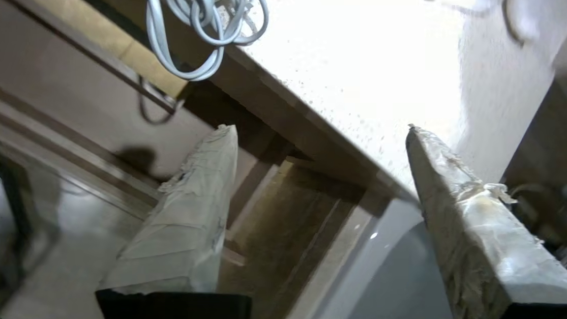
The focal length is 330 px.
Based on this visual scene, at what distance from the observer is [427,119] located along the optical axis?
1.273ft

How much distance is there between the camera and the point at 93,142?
742mm

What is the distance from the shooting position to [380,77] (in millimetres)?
351

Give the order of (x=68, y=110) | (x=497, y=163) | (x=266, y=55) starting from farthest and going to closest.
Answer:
(x=68, y=110)
(x=497, y=163)
(x=266, y=55)

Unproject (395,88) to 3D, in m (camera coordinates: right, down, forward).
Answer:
(0.126, -0.079, 0.363)

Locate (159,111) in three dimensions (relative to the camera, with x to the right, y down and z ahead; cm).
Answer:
(-29.0, -11.4, 78.0)

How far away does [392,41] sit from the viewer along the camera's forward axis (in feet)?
1.162

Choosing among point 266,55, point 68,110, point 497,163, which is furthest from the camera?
point 68,110

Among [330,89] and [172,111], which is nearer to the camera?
[330,89]

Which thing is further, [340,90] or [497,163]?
[497,163]

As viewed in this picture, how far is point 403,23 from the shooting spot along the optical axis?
35.8 centimetres

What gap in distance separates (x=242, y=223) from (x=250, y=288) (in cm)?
14.5

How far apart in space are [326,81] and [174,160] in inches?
22.19

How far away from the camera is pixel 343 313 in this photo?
651 mm

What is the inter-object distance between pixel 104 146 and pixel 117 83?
14.5 cm

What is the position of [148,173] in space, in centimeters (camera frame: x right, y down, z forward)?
(-31.6, 3.2, 78.2)

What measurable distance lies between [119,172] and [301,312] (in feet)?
1.600

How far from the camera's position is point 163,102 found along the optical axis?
2.464ft

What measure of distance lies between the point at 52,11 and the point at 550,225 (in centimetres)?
135.2

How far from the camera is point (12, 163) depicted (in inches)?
31.01

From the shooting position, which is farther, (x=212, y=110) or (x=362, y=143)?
(x=212, y=110)

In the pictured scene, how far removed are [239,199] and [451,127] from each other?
52.1 centimetres

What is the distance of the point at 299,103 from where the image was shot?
12.68 inches
